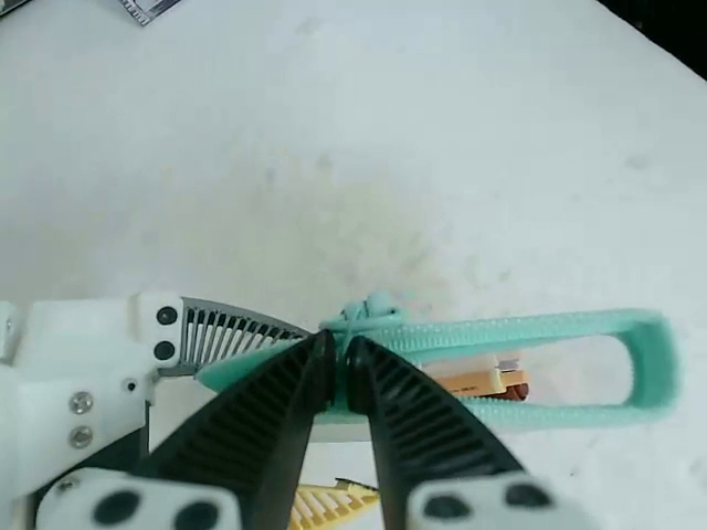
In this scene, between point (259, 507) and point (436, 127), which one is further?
point (436, 127)

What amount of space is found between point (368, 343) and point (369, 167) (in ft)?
0.88

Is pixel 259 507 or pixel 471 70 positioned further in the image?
pixel 471 70

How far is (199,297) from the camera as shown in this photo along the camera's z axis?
1.135 feet

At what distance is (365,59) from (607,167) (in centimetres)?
21.4

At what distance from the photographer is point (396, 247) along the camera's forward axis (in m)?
0.37

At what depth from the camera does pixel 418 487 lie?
0.08 meters

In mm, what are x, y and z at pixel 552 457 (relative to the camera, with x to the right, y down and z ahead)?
(123, 127, 330)

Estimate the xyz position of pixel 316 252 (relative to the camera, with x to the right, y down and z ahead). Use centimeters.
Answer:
(-3.6, -1.0, 36.1)

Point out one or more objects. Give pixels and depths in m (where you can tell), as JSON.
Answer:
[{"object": "teal cord knot", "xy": [370, 310]}, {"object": "teal pouch", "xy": [530, 332], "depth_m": 0.161}]

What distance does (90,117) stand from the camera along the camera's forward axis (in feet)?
1.24

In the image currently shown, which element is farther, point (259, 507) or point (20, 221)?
point (20, 221)

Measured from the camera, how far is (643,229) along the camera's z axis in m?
0.38

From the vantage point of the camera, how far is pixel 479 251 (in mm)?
370

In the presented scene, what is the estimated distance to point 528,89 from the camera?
0.41 metres

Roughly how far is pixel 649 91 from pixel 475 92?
5.82 inches

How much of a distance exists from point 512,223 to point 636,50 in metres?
0.20

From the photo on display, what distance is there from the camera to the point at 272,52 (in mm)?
408
